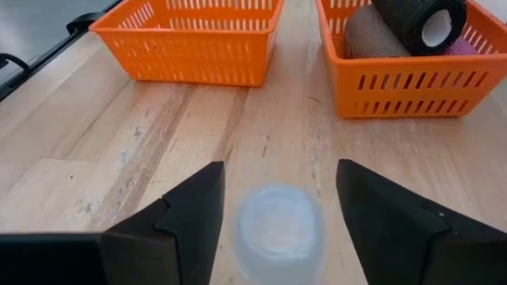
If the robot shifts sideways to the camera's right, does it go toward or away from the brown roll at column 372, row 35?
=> toward
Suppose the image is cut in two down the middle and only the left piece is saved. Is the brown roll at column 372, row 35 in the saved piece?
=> no
